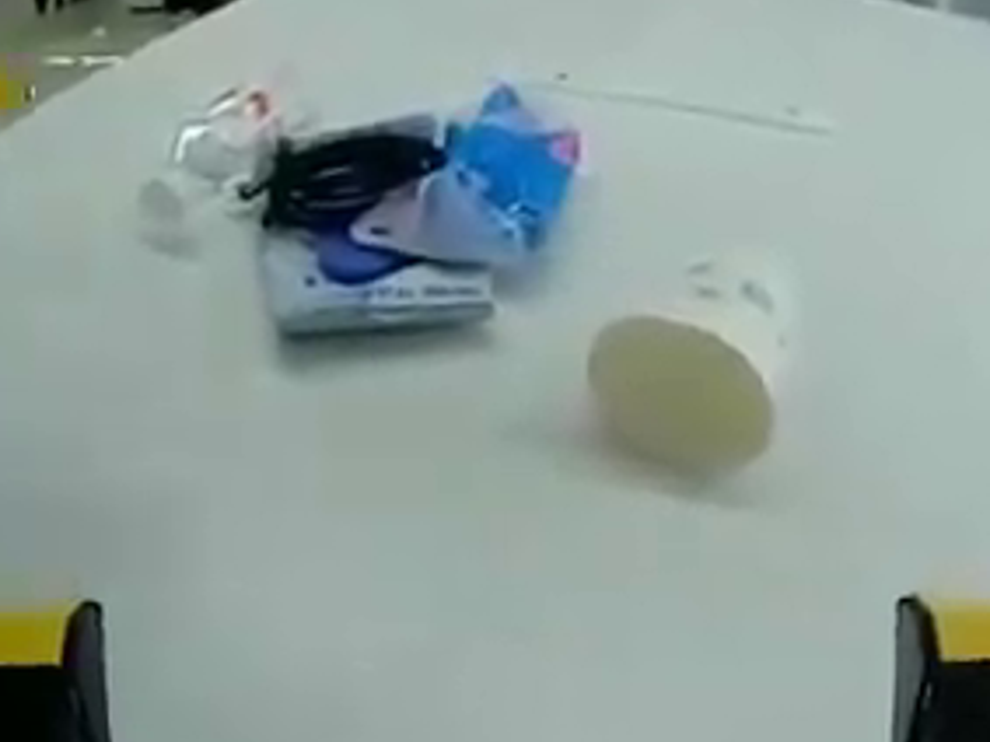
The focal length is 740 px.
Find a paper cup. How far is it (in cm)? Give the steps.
Pixel: (687, 372)
Edges: (595, 342), (778, 375)
Apparent size = sqrt((778 - 595)^2 + (375 - 342)^2) = 186 px
Real size ≈ 7.0 cm
Distance from the camera = focal length * real size / apparent size = 740 * 7.0 / 186 = 27.8 cm
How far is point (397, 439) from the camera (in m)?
0.301
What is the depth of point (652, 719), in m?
0.199
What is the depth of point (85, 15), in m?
4.031
